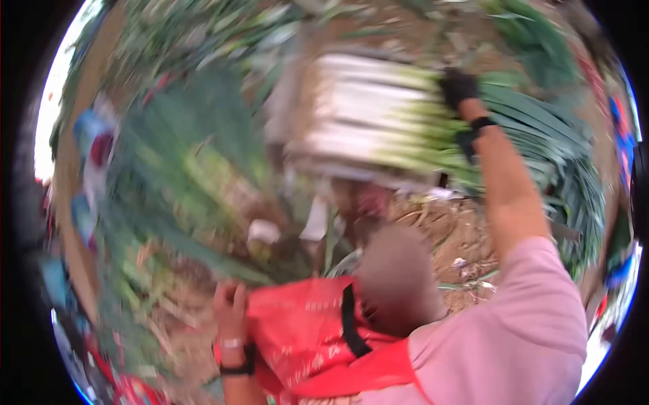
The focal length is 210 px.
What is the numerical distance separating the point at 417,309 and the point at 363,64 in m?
0.510

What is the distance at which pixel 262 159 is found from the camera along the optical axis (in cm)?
66.0

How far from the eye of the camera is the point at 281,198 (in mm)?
647

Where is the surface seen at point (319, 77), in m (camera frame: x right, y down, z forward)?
(-0.026, -0.268, 0.420)

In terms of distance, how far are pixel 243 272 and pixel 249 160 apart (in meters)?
0.397

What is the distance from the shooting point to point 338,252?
65.3 centimetres

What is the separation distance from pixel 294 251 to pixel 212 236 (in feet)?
1.000

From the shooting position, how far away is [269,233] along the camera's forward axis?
23.79 inches

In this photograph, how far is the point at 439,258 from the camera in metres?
0.695

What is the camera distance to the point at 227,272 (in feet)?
2.224

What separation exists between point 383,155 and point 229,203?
0.479 m

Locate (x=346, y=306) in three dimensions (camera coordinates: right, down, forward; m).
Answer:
(0.033, 0.236, 0.394)

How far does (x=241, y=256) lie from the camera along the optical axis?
647mm

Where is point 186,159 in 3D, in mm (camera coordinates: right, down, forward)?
(-500, -126, 585)

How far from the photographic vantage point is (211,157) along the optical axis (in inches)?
24.65

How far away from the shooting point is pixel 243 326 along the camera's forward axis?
0.296 metres

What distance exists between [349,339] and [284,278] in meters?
0.400
